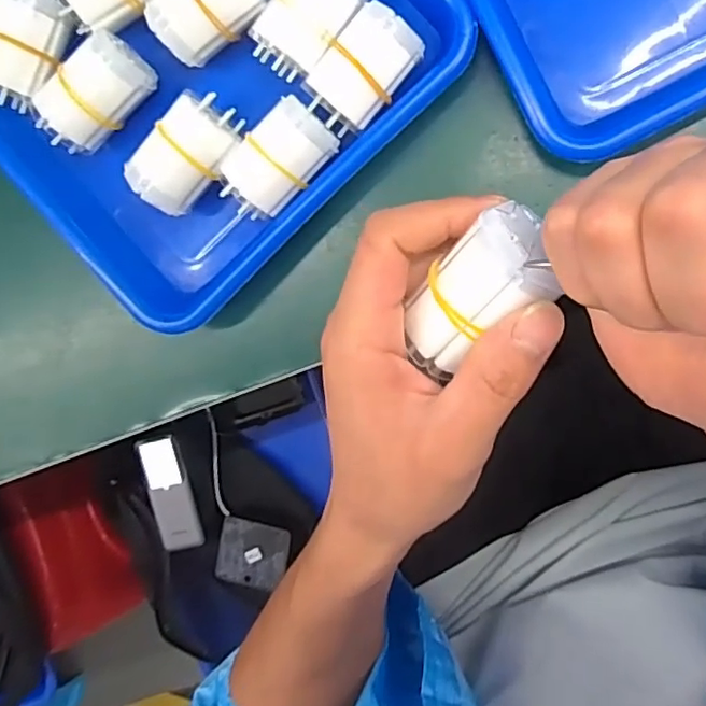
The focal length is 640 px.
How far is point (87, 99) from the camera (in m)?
0.334
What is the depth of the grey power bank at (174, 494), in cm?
69.9
